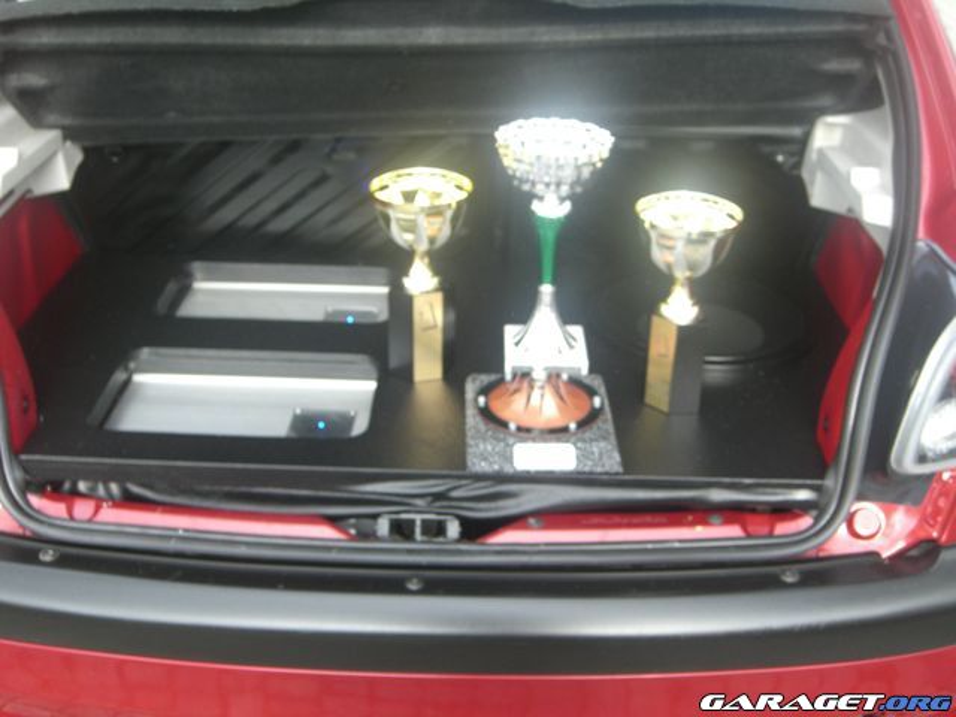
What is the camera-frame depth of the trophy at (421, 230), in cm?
140.9
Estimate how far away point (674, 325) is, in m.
1.273
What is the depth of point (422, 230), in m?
1.343
